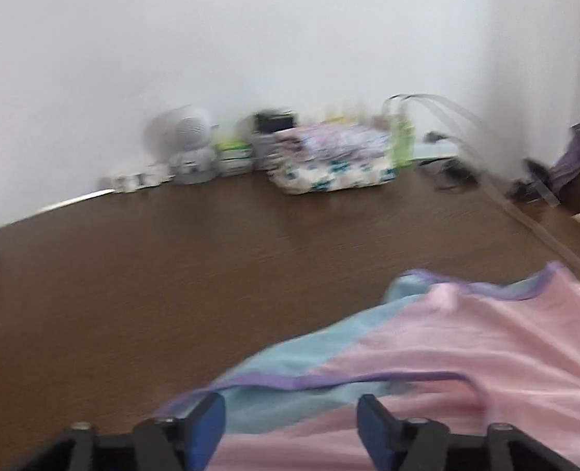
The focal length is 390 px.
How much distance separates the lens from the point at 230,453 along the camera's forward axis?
19.9 cm

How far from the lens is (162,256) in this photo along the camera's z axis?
16.55 inches

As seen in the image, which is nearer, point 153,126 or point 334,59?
point 153,126

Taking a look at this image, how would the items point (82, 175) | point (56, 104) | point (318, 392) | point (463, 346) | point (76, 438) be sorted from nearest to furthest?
point (76, 438) < point (318, 392) < point (463, 346) < point (56, 104) < point (82, 175)

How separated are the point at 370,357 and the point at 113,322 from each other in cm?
22.6

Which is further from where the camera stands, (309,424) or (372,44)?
(372,44)

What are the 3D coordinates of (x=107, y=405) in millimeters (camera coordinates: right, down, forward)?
(-132, 116, 234)

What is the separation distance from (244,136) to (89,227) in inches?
13.55

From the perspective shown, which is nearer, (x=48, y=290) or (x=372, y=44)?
(x=48, y=290)

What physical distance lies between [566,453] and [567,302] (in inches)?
6.60

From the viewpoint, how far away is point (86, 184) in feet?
2.087

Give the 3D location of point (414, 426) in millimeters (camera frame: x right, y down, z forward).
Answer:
(35, 52, 94)

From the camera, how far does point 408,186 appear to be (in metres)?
0.617

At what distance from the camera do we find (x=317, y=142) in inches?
20.77

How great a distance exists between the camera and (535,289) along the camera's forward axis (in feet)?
1.069

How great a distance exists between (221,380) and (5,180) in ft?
1.965

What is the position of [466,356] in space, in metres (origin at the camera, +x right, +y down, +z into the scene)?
(0.137, 0.089, 0.265)

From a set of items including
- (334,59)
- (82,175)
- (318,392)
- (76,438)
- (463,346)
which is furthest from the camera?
(334,59)

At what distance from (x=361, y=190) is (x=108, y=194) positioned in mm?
434

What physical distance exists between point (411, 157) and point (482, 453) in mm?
749

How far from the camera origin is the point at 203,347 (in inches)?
11.36

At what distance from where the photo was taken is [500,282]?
14.38 inches

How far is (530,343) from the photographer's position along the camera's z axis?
0.276 m
